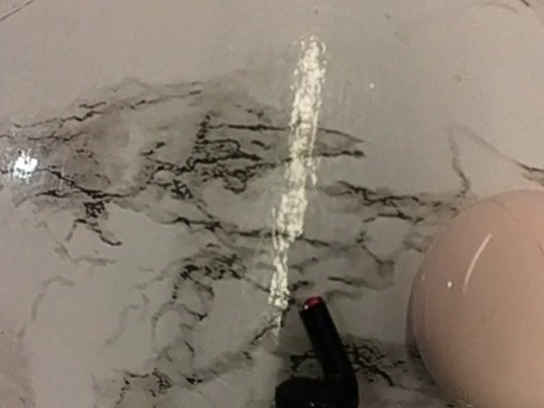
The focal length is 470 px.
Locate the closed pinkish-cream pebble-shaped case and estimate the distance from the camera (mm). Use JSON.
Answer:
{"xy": [520, 306], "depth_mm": 81}

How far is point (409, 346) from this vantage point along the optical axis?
0.325 ft

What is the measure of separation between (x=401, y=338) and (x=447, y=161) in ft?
0.14

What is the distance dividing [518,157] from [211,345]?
0.09m

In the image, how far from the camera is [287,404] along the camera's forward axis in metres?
0.10

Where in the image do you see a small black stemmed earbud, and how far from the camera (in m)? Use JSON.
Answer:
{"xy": [320, 387], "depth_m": 0.095}

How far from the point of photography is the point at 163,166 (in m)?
0.11

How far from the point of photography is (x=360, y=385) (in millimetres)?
99

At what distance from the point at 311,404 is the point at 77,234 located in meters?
0.07

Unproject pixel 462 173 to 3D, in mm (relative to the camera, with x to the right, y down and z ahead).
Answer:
(45, -8, 103)

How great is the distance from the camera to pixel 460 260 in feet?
0.29

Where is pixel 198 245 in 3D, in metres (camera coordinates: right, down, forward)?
(-0.017, 0.010, 0.108)

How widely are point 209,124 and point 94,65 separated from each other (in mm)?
39

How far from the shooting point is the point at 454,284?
87 mm

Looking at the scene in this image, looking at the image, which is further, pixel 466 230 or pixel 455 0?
pixel 455 0

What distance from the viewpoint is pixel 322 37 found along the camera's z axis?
0.11 m

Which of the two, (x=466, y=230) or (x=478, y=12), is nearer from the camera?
(x=466, y=230)

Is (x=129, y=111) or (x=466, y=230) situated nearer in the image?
(x=466, y=230)

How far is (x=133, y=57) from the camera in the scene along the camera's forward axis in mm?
117
